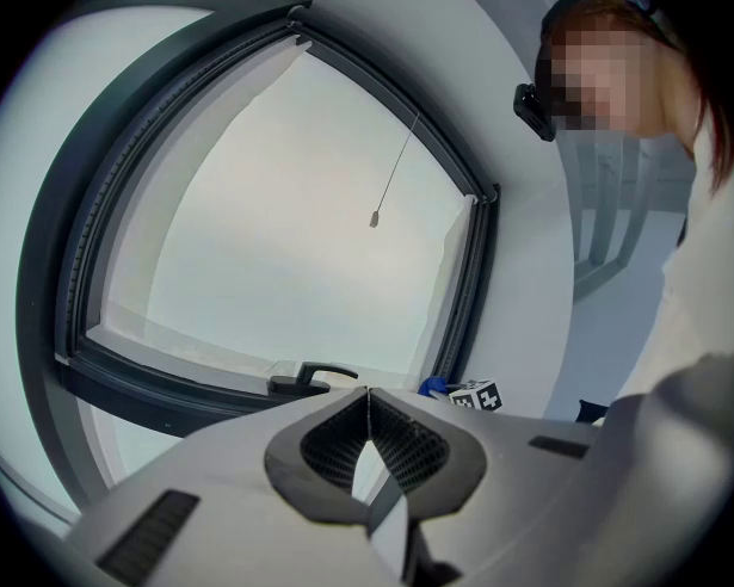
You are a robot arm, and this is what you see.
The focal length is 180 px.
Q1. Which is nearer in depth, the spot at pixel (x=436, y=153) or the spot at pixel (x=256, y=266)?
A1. The spot at pixel (x=256, y=266).

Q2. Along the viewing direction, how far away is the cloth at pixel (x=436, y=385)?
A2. 433 mm.

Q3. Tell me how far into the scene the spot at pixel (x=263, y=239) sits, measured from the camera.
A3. 274 mm.

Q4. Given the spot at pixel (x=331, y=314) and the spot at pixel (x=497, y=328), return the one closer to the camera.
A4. The spot at pixel (x=331, y=314).

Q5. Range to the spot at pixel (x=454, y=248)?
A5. 568 mm.

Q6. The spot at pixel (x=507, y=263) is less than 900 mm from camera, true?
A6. Yes.

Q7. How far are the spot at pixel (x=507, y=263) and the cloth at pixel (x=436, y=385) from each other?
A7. 440 mm.

